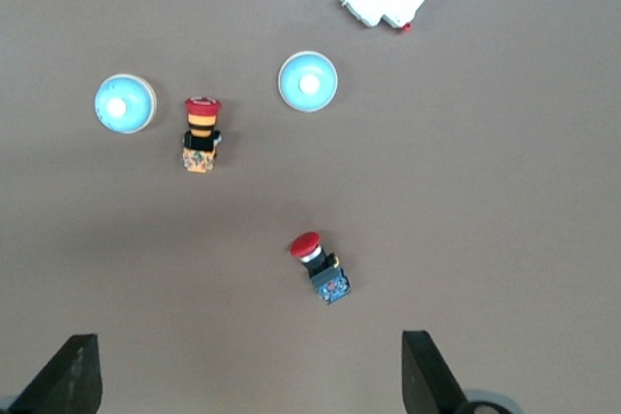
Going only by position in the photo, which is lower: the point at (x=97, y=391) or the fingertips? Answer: The point at (x=97, y=391)
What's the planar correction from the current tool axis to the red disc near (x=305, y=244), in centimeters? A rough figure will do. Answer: Right 4 cm, down 9 cm
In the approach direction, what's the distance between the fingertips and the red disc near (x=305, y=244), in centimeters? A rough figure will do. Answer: Approx. 40 cm
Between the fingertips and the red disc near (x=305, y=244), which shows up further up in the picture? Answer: The red disc near (x=305, y=244)
